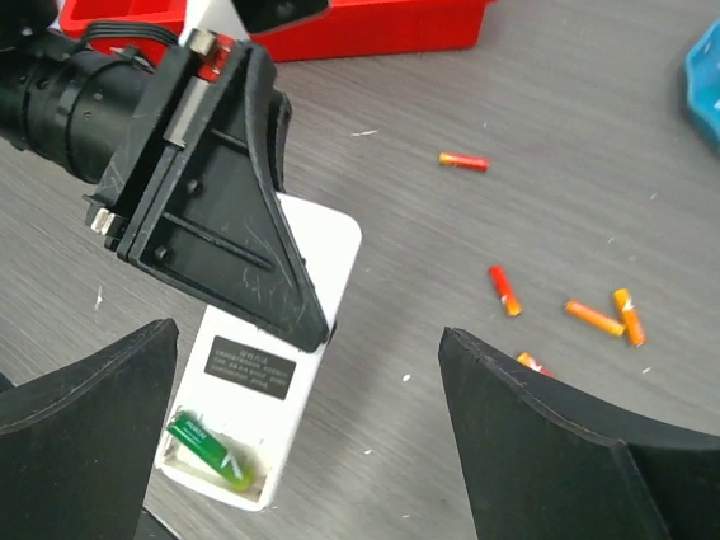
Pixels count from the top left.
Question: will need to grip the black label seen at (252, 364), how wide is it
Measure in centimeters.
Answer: About 1.7 centimeters.

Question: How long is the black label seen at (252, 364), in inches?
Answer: Approximately 1.4 inches.

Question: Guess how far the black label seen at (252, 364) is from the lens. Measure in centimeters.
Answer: I'd say 20.8 centimeters.

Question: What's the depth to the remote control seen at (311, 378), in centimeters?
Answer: The depth is 20.7 centimeters.

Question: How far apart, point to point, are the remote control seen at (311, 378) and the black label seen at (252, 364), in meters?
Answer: It's about 0.026 meters.

